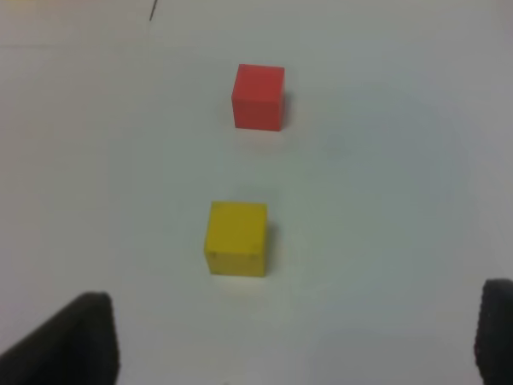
fingers to the yellow cube at (237, 238) how far
No need to be exact.
It's 244 mm.

